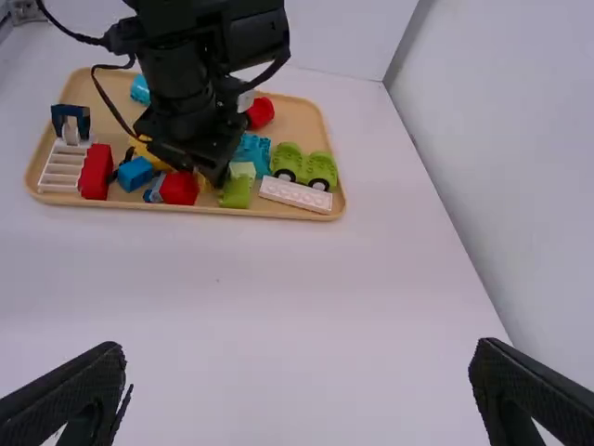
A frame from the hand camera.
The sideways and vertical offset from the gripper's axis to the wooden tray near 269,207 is 39 mm to the left and 108 mm down.
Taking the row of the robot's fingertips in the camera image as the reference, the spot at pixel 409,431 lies below it.
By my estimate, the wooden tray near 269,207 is 466 mm from the camera.
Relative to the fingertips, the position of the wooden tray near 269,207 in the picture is higher.
